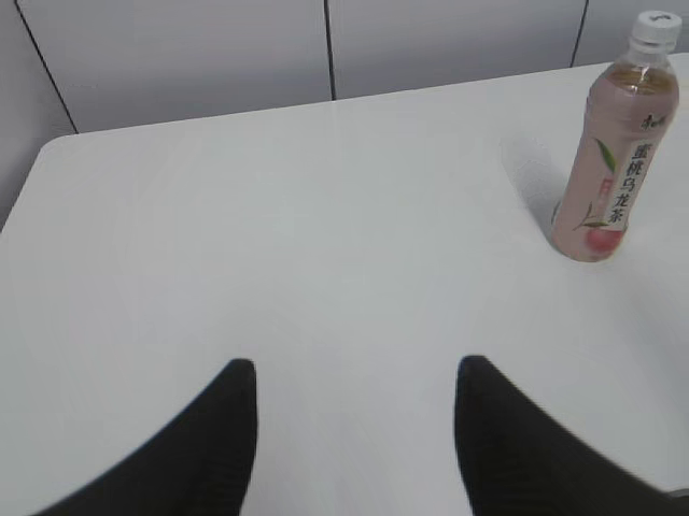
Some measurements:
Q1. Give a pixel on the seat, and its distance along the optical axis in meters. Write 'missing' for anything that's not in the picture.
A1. missing

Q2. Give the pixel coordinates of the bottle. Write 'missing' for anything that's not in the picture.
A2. column 613, row 173

